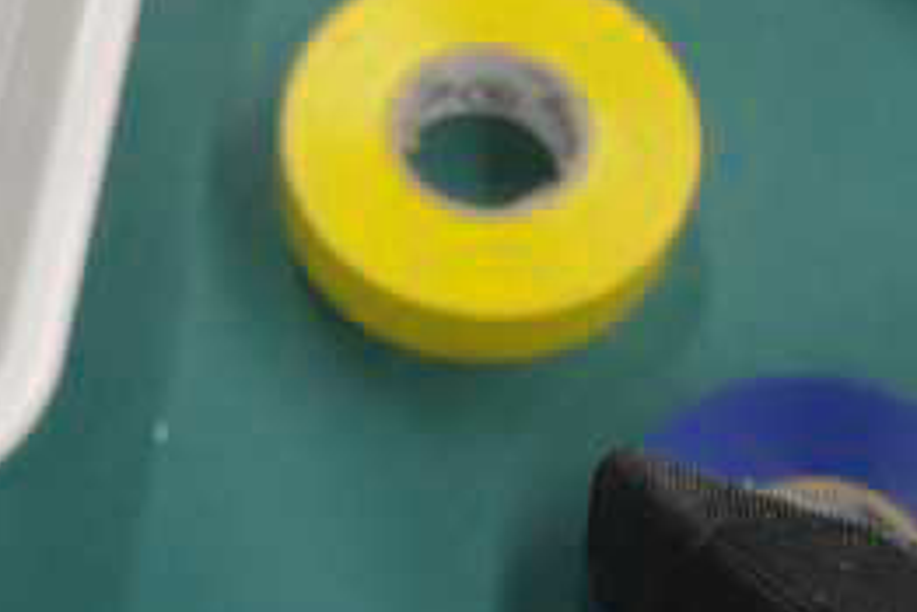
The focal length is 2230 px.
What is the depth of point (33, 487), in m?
0.39
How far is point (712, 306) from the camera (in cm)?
39.9
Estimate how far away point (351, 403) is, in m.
0.39
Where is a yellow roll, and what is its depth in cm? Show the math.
Location: (512, 40)
Opposite edges: (281, 160), (698, 160)
Size in the image = 698 - 281 = 417 px
True size ≈ 7.3 cm
Distance = focal length * true size / size in the image = 2230 * 7.3 / 417 = 39.0 cm
